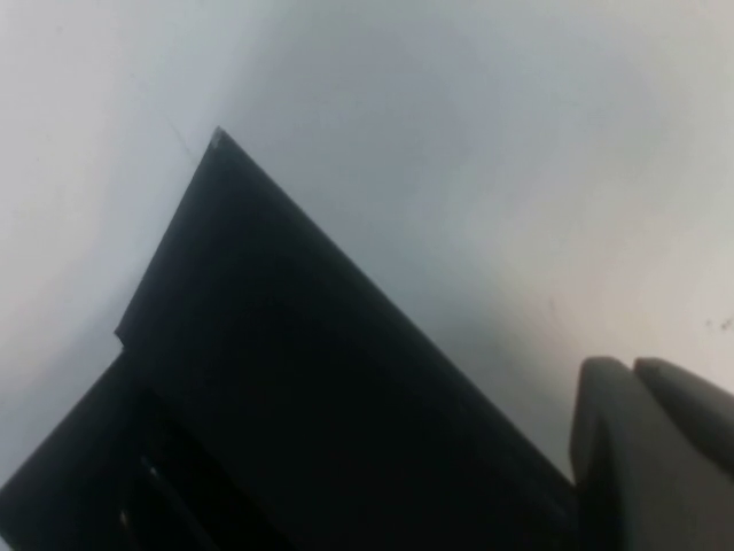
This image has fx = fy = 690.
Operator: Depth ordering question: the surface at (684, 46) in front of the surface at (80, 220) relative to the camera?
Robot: yes
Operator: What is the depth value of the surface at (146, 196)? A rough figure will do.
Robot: 23 centimeters
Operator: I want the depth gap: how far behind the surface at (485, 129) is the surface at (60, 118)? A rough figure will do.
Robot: 4 centimeters
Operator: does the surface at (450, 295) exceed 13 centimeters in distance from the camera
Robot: yes
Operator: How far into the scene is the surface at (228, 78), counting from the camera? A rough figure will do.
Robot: 23 centimeters
